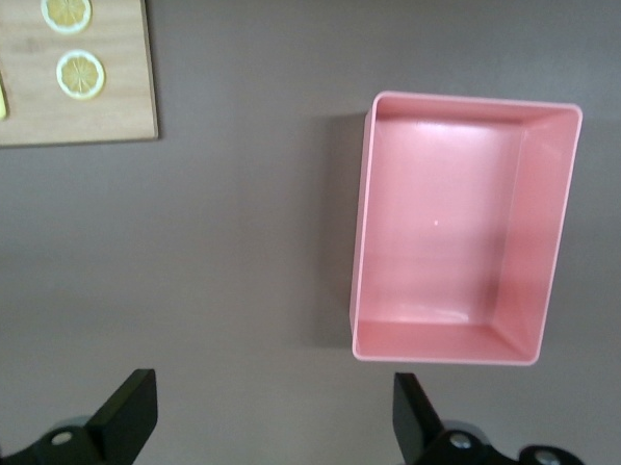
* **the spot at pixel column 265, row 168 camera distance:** 55.0 cm
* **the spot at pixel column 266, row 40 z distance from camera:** 51.8 cm
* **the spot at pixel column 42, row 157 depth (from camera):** 53.6 cm
